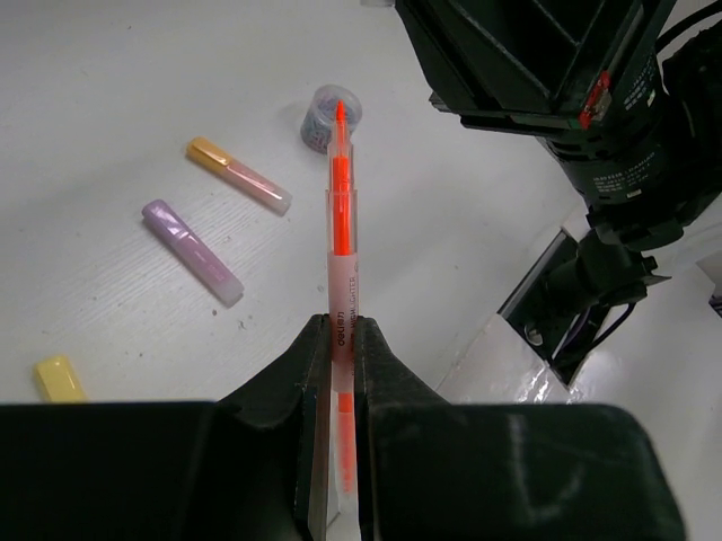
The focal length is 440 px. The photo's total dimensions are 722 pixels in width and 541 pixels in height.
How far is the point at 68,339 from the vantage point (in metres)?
0.35

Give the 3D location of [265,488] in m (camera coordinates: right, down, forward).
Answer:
(-0.012, 0.025, 0.053)

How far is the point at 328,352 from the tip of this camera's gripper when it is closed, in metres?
0.03

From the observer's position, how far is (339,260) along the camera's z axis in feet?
0.44

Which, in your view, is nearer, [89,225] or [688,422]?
[89,225]

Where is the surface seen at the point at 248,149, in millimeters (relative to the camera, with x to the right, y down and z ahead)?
(-128, -141, 487)

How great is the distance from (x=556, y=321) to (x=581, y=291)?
5.7 centimetres

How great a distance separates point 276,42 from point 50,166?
31.4 cm

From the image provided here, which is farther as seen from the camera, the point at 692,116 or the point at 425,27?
the point at 692,116

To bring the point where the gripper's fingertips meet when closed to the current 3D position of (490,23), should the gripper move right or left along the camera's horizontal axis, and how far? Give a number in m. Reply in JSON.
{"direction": "right", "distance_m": 0.046}

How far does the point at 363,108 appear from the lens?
58.0 centimetres

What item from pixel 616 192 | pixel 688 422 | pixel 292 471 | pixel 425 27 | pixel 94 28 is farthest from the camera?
pixel 688 422

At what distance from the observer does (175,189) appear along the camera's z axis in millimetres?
436

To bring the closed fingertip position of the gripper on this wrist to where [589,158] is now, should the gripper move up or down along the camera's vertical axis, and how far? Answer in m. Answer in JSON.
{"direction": "up", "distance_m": 0.075}

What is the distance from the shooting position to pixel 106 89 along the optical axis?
17.59 inches

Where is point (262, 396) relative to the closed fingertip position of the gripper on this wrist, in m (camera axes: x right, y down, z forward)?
(-0.013, 0.006, -0.068)

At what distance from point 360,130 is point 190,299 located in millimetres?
304

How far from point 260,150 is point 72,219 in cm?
19.8

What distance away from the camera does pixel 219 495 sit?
0.04 metres

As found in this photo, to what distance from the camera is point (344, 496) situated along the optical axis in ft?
1.28

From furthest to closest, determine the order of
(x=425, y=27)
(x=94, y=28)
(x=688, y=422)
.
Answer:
(x=688, y=422)
(x=94, y=28)
(x=425, y=27)

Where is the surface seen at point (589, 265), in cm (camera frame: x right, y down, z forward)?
(25.3, -1.3, 49.2)

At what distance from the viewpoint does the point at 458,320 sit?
20.19 inches

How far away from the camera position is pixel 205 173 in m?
0.46

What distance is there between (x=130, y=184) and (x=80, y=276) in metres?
0.10

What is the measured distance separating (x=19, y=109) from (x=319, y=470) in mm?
488

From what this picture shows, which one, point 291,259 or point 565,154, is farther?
point 291,259
